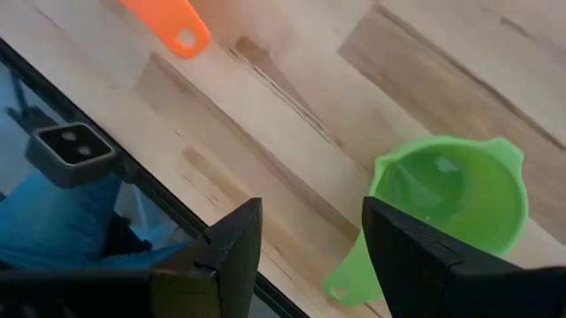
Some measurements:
Compared with the fingertips, the green handle at column 347, row 278 sits off to the side by 2.8 centimetres to the right.
The arm's lateral step to align the jaws with the green cup at column 451, row 199 is 10.3 centimetres to the right.
In the camera picture, the jaws need to travel toward the green handle at column 347, row 278 by going down.
